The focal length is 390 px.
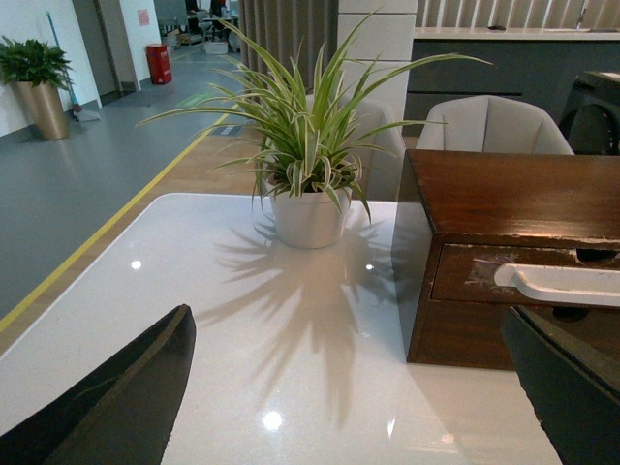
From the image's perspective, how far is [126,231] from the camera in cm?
78.5

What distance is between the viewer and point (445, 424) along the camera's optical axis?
434 millimetres

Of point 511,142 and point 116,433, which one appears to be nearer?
point 116,433

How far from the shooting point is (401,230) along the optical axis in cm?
59.7

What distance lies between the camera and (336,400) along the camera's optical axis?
459 millimetres

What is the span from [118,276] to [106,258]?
2.72 inches

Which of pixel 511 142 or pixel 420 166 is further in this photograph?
pixel 511 142

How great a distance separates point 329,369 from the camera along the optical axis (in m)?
0.50

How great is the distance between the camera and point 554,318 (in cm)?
43.1

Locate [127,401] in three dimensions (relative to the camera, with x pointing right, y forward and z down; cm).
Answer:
(-3.4, 7.1, 3.0)

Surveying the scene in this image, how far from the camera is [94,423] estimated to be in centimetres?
6.3

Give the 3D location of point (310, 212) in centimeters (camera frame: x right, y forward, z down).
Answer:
(0.2, 67.1, -4.4)

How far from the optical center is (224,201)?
0.90 m

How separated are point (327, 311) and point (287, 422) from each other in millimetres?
192

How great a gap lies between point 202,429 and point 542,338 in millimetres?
423

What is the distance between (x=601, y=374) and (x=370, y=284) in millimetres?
578

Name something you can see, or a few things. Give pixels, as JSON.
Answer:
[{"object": "striped green plant", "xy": [311, 116]}]

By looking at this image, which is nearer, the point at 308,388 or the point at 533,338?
the point at 533,338
